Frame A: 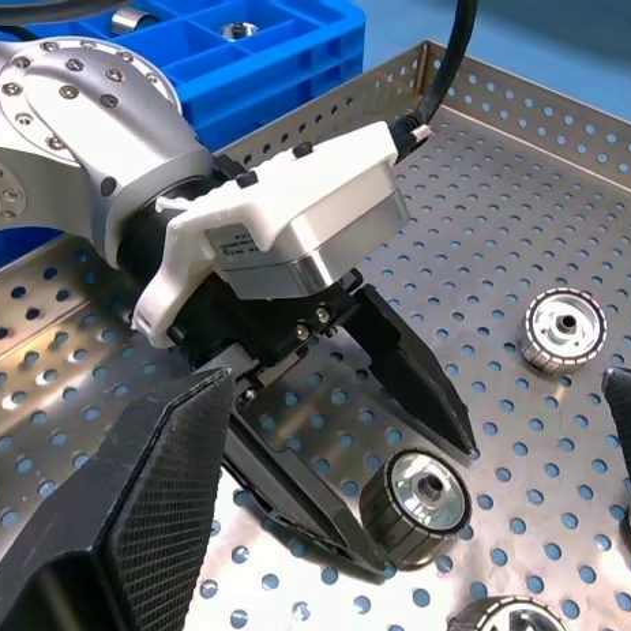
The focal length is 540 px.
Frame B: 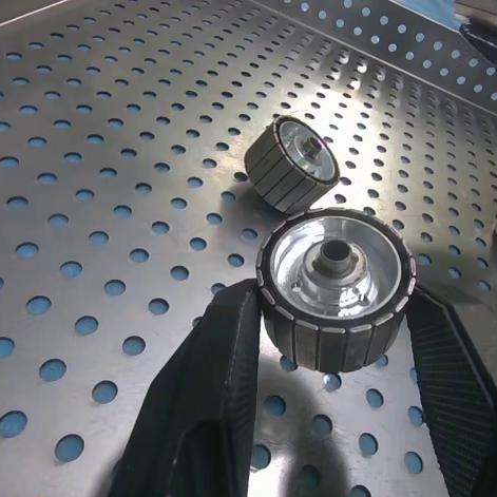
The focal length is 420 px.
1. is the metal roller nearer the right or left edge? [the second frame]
right
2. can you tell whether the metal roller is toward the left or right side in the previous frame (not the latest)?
right
